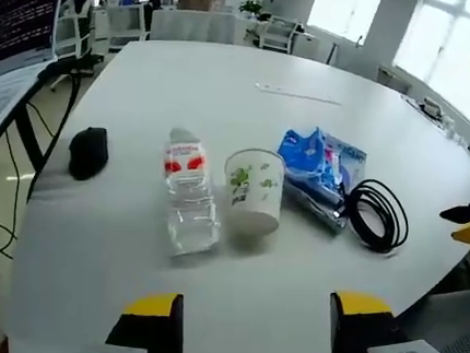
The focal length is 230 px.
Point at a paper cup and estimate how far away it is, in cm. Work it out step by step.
Location: (254, 169)
Endpoints: (255, 149), (255, 235)
Size in pixels = 235 - 149 = 86 px
True size ~ 9.4 cm
Distance from the camera = focal length * true size / size in pixels = 230 * 9.4 / 86 = 25.1 cm
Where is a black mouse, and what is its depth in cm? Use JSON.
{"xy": [89, 152], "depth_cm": 24.5}
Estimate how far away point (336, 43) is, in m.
2.948
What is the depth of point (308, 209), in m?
0.297
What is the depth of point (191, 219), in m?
0.233
